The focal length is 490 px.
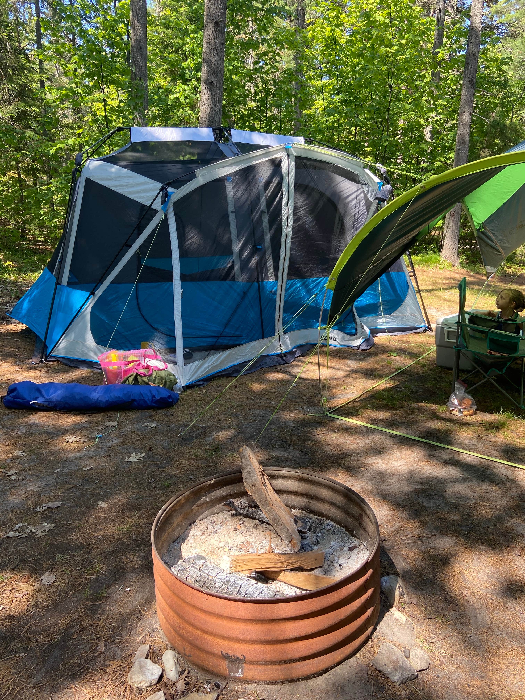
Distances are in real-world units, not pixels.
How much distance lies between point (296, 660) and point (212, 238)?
363 centimetres

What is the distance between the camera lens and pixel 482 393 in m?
4.23

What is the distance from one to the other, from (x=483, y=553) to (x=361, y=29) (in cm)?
1066

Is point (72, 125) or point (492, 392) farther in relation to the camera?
point (72, 125)

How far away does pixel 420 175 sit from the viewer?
1121 centimetres

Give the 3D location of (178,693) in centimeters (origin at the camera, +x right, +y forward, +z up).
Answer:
(-28, 162, -112)

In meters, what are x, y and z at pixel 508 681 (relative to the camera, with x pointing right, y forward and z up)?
(0.83, 1.68, -1.12)

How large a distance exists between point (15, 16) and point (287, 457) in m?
11.3

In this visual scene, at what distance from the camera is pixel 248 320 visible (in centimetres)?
481

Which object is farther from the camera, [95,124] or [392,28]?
[392,28]

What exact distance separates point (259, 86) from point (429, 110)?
3.60 meters

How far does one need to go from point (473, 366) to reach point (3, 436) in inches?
150

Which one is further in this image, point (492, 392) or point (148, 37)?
point (148, 37)

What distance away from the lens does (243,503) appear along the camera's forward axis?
238 centimetres

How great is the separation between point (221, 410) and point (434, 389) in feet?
6.20

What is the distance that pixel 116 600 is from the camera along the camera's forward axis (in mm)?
2033

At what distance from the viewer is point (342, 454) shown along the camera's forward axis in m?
3.26

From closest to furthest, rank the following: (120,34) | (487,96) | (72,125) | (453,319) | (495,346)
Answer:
(495,346) → (453,319) → (120,34) → (72,125) → (487,96)

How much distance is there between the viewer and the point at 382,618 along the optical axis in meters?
1.92

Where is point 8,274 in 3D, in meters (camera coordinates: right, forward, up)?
(-4.19, 8.17, 1.24)

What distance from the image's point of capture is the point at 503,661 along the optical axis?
1.75 m

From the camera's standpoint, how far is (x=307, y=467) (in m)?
3.07

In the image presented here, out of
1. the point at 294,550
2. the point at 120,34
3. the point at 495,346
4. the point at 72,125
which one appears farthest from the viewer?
the point at 72,125
